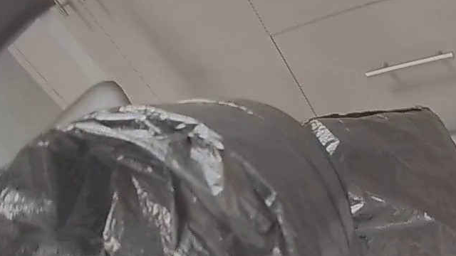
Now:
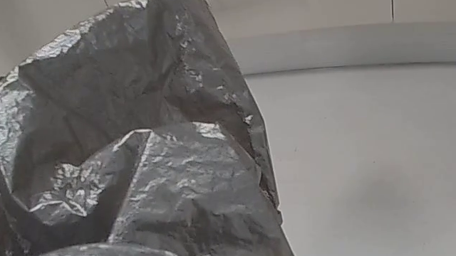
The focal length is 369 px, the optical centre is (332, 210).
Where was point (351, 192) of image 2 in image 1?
out of view
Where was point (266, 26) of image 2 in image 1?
[442, 101]
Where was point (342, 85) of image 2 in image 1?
out of view
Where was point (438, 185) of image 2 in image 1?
out of view
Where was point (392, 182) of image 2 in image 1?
out of view
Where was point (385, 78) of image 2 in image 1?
out of view
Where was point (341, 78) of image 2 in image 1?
out of view
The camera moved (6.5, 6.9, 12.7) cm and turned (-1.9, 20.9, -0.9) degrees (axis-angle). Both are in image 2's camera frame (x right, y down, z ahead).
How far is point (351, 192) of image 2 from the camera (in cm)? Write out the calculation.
Same point in image 1: out of view, so can't triangulate
Depth: about 47.7 cm
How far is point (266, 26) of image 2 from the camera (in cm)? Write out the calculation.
Same point in image 1: (442, 101)
Lens distortion: too large to triangulate
Depth: about 53.4 cm
